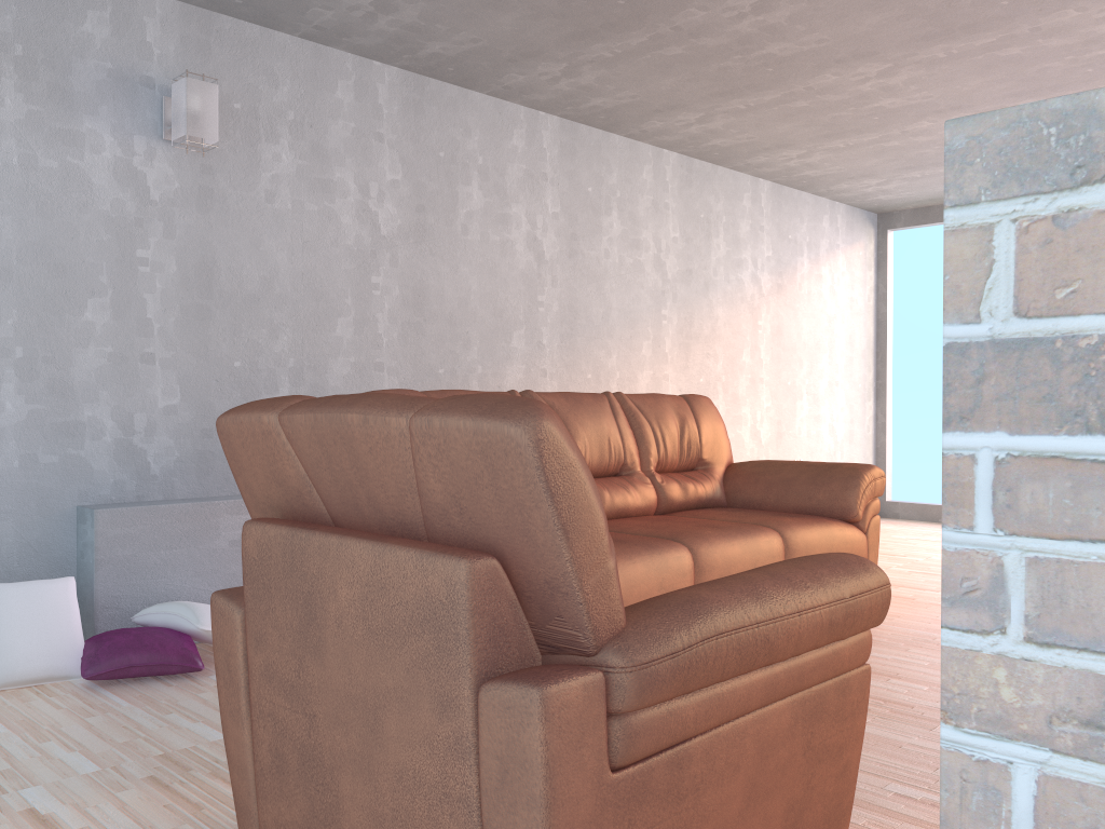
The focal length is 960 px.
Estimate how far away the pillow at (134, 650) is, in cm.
323.7
